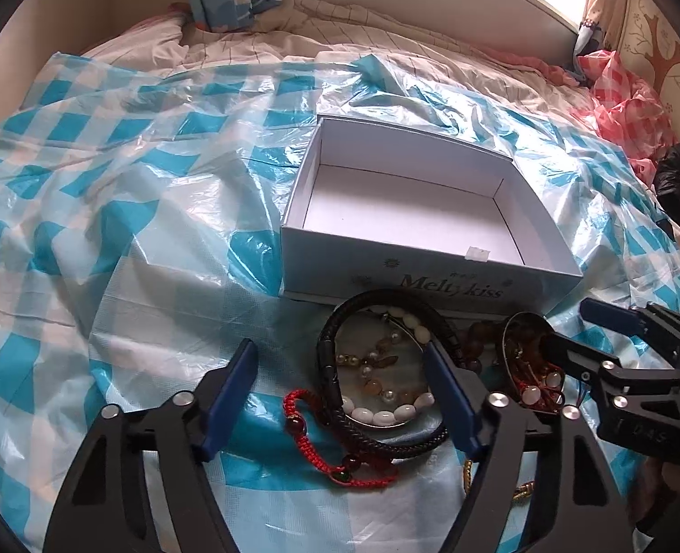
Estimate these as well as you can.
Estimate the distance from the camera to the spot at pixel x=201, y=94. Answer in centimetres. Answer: About 30 cm from the camera.
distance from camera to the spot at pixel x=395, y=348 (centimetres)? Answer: The camera is 14 cm from the spot at pixel x=395, y=348.
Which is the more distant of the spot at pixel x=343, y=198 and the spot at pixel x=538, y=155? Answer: the spot at pixel x=538, y=155
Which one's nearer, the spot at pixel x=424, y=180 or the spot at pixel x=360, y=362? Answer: Going with the spot at pixel x=360, y=362.
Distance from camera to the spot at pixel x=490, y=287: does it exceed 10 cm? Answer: Yes
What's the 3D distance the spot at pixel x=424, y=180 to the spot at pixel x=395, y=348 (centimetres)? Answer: Roughly 16 cm.
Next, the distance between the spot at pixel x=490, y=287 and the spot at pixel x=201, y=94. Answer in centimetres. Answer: Close to 42 cm.
